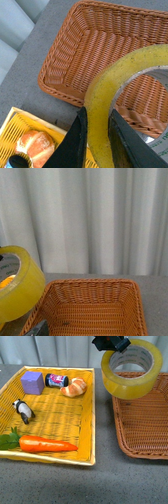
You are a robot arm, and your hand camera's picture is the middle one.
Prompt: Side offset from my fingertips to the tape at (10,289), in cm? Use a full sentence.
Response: Relative to the jaws, the side-to-side position of the tape at (10,289) is 13.9 centimetres to the left.

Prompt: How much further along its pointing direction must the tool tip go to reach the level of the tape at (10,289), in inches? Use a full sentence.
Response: For the fingertips to be even with the tape at (10,289), the arm must advance 5.6 inches.

